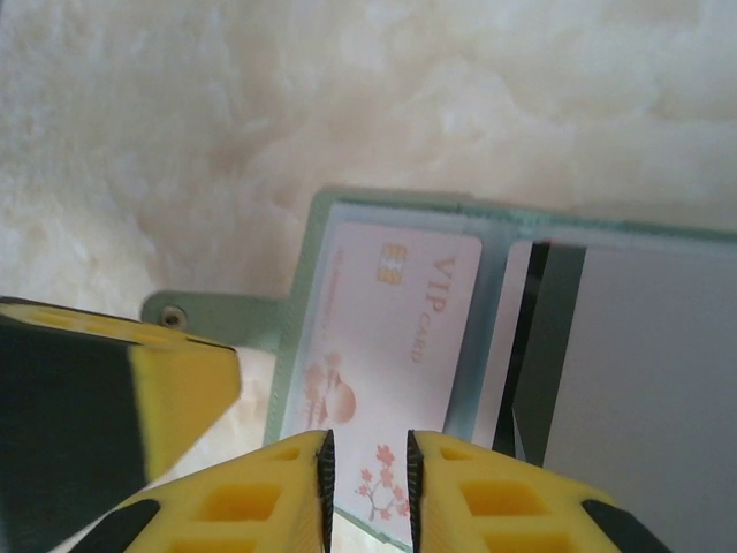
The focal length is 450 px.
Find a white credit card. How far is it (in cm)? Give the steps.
Location: (377, 357)
Opposite edges: (343, 510), (406, 229)
Apparent span = √((406 - 343)² + (510 - 229)²) = 288 px
True span ≈ 8.7 cm
Depth = focal length × true span / apparent span = 450 × 8.7 / 288 = 13.6 cm
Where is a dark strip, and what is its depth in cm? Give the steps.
Location: (536, 396)
Opposite edges: (524, 451), (566, 246)
Apparent span = √((566 - 524)² + (451 - 246)²) = 209 px
True span ≈ 4.9 cm
Depth = focal length × true span / apparent span = 450 × 4.9 / 209 = 10.6 cm
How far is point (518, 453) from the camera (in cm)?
10.7
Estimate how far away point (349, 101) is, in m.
0.165
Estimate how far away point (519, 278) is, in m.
0.112
